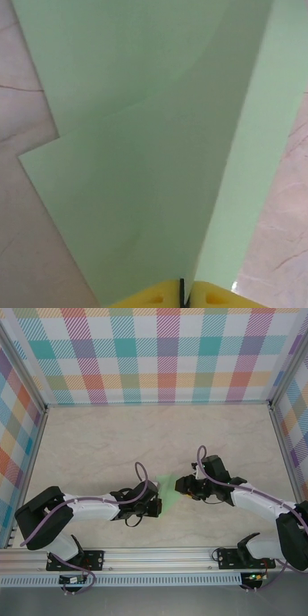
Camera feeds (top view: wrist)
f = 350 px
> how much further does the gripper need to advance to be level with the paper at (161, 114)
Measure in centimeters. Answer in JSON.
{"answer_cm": 3.3}
